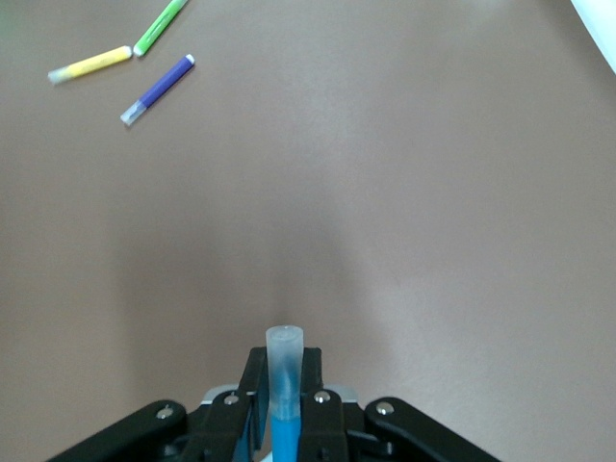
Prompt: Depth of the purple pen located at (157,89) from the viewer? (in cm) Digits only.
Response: 51.7

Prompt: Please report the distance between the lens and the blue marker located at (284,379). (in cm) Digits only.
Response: 14.6

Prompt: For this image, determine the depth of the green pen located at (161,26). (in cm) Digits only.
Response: 55.2

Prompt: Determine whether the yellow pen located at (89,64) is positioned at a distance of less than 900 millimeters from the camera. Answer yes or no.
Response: yes

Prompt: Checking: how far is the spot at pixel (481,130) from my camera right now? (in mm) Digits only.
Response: 433

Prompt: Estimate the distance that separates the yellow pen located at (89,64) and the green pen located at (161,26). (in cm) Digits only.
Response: 12.3

